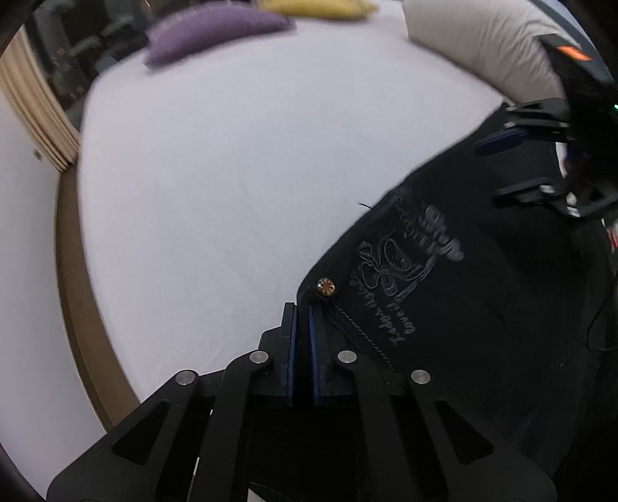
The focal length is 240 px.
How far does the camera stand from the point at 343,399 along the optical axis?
6.2 cm

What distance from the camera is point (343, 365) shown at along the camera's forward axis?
0.07 meters

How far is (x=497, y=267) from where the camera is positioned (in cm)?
16.0

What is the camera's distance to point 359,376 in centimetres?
6.4

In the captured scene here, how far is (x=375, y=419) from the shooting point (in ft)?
0.15

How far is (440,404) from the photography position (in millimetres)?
49

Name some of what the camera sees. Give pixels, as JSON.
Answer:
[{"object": "white-sheeted bed", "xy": [231, 173]}, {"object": "pale stitched emblem", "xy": [401, 251]}, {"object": "small brass-coloured rivet", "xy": [325, 288]}]
